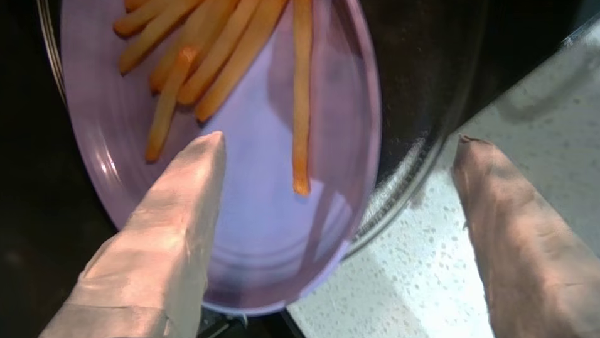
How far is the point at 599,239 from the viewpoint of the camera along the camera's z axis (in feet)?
0.60

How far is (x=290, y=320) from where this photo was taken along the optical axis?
312 millimetres

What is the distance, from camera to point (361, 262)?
0.864ft

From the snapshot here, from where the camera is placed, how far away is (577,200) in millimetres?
186

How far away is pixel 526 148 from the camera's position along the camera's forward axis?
185mm

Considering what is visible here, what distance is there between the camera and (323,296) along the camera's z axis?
28.5 cm
